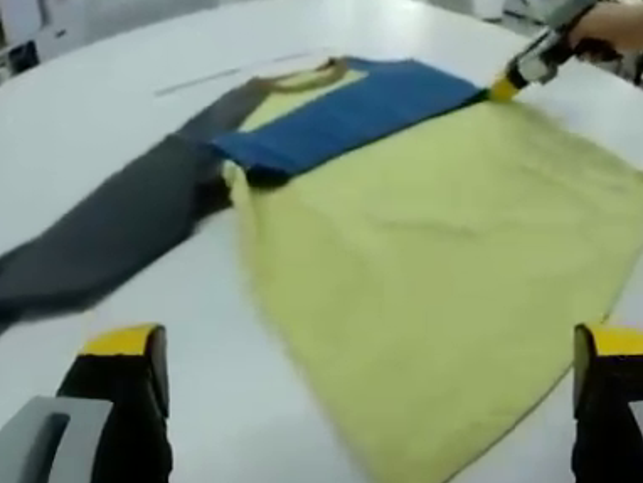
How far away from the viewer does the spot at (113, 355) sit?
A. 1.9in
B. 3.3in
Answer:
B
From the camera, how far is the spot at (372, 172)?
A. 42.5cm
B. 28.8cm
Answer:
B
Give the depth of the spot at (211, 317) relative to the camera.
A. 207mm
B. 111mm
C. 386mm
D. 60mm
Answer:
A
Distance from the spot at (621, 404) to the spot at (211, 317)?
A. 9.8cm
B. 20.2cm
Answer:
B
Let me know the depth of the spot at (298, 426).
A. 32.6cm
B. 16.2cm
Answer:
B
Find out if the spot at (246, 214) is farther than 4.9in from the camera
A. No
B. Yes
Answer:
B
